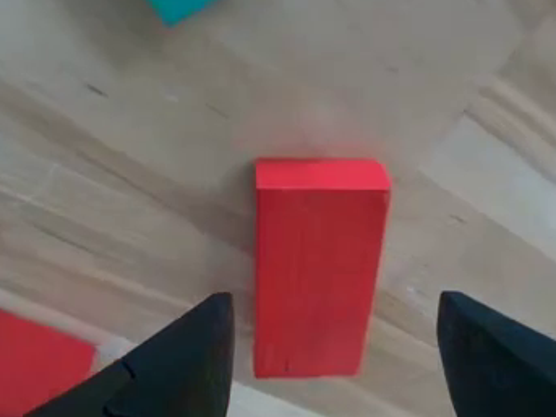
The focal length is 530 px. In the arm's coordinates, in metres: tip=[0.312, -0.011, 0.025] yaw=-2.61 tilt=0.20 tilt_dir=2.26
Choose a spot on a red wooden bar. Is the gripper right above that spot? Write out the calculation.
Red wooden bar: at (320, 262)
Where the gripper would land: (333, 258)
Offset right in the image ≈ -0.003 m
Offset up in the image ≈ -0.001 m
Image right, in the arm's axes = (cos(yaw), sin(yaw)) = (cos(-2.61), sin(-2.61)) = (-0.862, -0.507)
Image up, in the arm's axes = (-sin(yaw), cos(yaw)) = (0.507, -0.862)
Move = offset right * image right + offset up * image up = -0.003 * (-0.862, -0.507) + (-0.001) * (0.507, -0.862) = (0.002, 0.002) m
New position = tip + move = (0.312, -0.011) + (0.002, 0.002) = (0.314, -0.009) m
Distance to move = sqrt(0.002^2 + 0.002^2) = 0.003 m
Lined up (within 0.02 m)? 0.003 < 0.02, so yes
